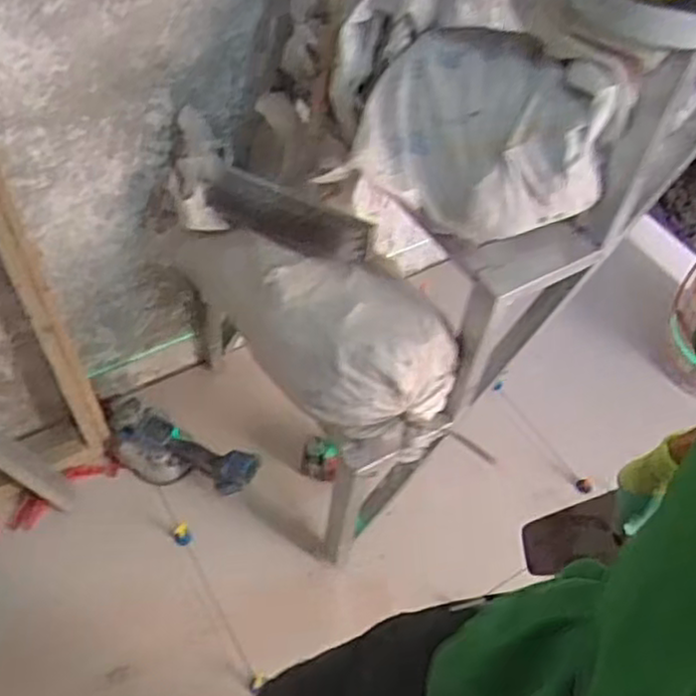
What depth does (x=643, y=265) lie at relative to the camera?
202.3 centimetres

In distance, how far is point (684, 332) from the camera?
154.8 cm

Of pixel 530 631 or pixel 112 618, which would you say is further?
pixel 112 618

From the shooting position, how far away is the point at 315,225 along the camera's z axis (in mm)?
1066

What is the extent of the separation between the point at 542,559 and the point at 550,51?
601 mm

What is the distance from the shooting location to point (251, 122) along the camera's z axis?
3.880 ft

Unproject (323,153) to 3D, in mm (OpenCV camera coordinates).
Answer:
(-36, -289, 1109)

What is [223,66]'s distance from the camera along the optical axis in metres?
1.142

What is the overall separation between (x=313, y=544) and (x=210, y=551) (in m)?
0.196

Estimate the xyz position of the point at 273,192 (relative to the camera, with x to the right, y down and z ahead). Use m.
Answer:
(-0.111, -0.234, 1.122)

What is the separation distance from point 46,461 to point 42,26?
80.8cm

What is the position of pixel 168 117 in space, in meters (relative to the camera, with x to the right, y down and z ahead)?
(-0.282, -0.361, 1.171)

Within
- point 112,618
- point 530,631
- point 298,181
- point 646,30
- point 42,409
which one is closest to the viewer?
point 530,631

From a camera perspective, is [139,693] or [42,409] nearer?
[139,693]

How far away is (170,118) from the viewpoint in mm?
1173

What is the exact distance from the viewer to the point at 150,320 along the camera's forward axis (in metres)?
1.498

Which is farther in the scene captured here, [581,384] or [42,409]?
[581,384]

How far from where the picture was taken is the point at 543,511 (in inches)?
58.16

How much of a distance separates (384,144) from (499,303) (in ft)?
0.819

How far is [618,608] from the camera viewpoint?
0.355m

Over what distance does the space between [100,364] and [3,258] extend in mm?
403

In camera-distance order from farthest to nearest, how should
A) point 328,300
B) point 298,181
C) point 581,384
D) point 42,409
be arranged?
point 581,384, point 42,409, point 298,181, point 328,300

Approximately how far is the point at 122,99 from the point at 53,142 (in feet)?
0.396
